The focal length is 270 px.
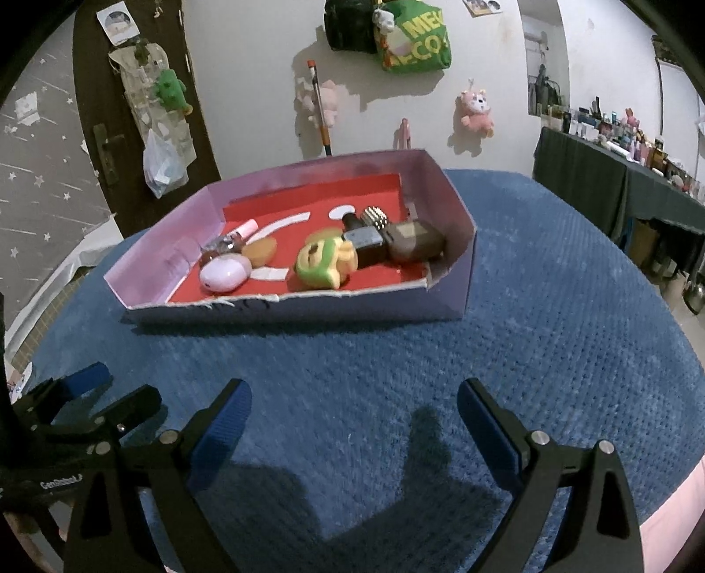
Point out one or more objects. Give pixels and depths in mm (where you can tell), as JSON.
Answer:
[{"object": "brown case", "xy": [417, 240], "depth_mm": 211}, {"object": "green bag", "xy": [414, 39]}, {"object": "cluttered dark counter", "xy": [617, 167]}, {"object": "dark door", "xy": [109, 88]}, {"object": "lilac earbud case", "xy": [223, 273], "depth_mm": 220}]

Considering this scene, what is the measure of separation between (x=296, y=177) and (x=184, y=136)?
45.01 inches

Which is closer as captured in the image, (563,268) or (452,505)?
(452,505)

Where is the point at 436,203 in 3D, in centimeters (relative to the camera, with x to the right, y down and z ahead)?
(8.0, -9.9, 24.0)

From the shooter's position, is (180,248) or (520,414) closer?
(520,414)

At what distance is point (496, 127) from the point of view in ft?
3.360

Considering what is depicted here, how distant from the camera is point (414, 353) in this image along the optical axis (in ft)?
0.530

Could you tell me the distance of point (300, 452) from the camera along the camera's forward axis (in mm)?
126

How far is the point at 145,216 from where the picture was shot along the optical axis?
0.799m

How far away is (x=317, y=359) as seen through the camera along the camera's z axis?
6.67 inches

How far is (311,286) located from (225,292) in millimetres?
90

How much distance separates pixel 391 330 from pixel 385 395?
4.8cm

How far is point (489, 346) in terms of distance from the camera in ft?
0.507

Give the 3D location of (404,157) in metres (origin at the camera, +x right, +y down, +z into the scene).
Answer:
(0.063, -0.183, 0.292)

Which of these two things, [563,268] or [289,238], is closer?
[563,268]

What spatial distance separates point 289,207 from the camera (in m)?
0.346

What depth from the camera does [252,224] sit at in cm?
31.2

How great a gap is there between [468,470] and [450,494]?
1.5 centimetres
